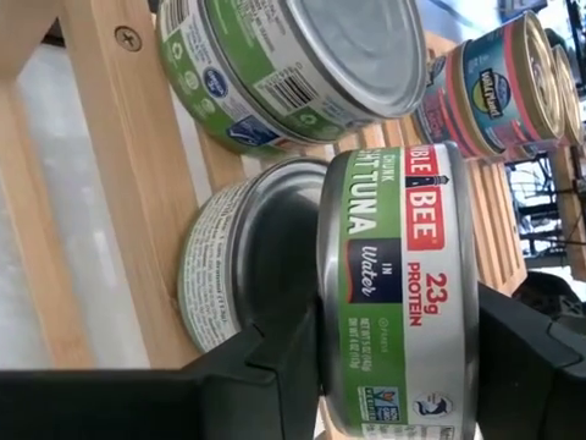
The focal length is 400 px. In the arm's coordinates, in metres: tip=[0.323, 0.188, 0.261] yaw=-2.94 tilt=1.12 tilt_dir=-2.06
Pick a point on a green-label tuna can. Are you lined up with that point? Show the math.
Green-label tuna can: at (397, 293)
Spot straight below the gripper: (60, 349)
Offset right in the picture: about -0.023 m (as if seen from straight overhead; perspective puts the point's pixel right of the landing spot)
Offset up in the picture: about -0.008 m (as if seen from straight overhead; perspective puts the point's pixel above the landing spot)
Picture right, in the arm's axes = (cos(yaw), sin(yaw)) = (cos(-2.94), sin(-2.94)) = (-0.980, -0.200)
Picture up, in the arm's axes = (-sin(yaw), cos(yaw)) = (0.200, -0.980)
Move = offset right * picture right + offset up * picture up = -0.023 * (-0.980, -0.200) + (-0.008) * (0.200, -0.980) = (0.021, 0.012) m
Goal = tip + move = (0.323, 0.188) + (0.021, 0.012) = (0.344, 0.200) m
Length of the move = sqrt(0.021^2 + 0.012^2) = 0.024 m
Lined up (within 0.02 m)? 0.024 >= 0.02, so no
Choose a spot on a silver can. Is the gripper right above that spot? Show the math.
Silver can: at (242, 264)
Spot straight below the gripper: (60, 349)
Offset right in the picture: about -0.026 m (as if seen from straight overhead; perspective puts the point's pixel right of the landing spot)
Offset up in the picture: about 0.007 m
Picture right, in the arm's axes = (cos(yaw), sin(yaw)) = (cos(-2.94), sin(-2.94)) = (-0.980, -0.200)
Picture up, in the arm's axes = (-sin(yaw), cos(yaw)) = (0.200, -0.980)
Move = offset right * picture right + offset up * picture up = -0.026 * (-0.980, -0.200) + 0.007 * (0.200, -0.980) = (0.027, -0.002) m
Goal = tip + move = (0.323, 0.188) + (0.027, -0.002) = (0.350, 0.186) m
Length of the move = sqrt(0.027^2 + (-0.002)^2) = 0.027 m
Lined up (within 0.02 m)? 0.027 >= 0.02, so no
